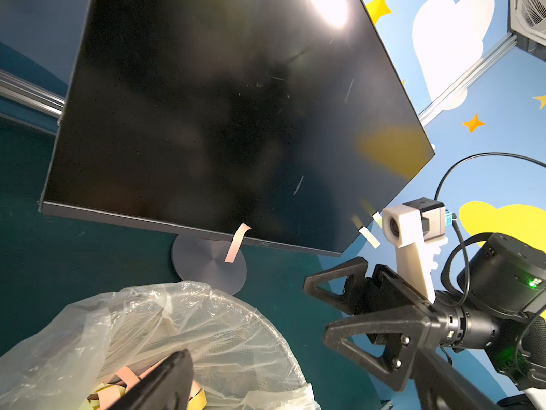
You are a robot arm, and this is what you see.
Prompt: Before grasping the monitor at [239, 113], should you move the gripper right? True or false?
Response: False

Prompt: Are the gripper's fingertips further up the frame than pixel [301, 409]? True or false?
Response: True

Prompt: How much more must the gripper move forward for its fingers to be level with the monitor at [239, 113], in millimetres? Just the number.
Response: 229

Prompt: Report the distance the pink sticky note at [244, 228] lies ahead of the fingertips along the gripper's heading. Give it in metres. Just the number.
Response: 0.291

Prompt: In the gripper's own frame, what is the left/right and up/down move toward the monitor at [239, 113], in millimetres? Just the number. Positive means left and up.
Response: 75, 74

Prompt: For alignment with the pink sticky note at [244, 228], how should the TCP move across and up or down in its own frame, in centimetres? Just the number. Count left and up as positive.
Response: 10.4, -10.2

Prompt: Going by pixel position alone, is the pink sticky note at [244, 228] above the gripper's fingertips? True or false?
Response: True

